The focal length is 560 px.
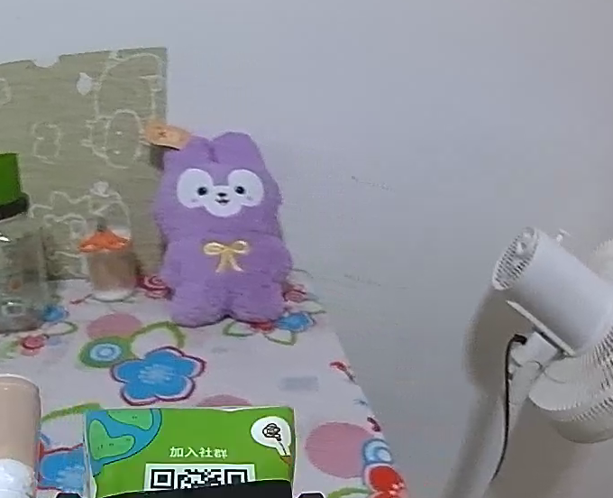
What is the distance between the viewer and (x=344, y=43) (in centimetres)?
64.4

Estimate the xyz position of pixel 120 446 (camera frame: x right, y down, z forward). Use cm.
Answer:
(-4.0, 4.3, 11.1)

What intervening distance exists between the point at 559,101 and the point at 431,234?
282mm

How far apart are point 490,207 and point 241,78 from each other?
1.245 feet

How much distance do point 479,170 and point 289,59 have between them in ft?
0.96

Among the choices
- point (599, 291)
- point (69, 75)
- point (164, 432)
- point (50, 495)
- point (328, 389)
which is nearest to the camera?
point (164, 432)

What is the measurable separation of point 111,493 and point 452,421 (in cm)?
87.1

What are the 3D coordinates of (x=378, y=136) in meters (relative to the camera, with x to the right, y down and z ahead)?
(0.093, -0.143, 0.693)

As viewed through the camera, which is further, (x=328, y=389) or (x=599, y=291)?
(x=599, y=291)

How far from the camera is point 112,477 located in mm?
104

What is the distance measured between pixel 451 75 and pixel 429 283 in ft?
0.95

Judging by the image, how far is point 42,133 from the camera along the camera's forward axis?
59.6cm

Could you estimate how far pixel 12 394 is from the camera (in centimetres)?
14.5

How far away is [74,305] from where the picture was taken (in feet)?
1.93

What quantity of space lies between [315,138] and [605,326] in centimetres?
42.2

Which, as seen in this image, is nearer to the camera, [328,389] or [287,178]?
[328,389]

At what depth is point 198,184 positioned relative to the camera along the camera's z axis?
58.0cm

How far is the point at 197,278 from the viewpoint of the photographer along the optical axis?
0.55 meters

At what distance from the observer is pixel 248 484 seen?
0.353 ft

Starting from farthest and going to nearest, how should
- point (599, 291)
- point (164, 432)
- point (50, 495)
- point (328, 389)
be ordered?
point (599, 291) > point (328, 389) > point (50, 495) > point (164, 432)

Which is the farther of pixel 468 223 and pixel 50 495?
pixel 468 223

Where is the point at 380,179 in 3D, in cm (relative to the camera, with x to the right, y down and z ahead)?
(9.7, -9.0, 71.4)

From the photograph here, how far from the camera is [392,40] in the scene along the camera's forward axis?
2.145 feet
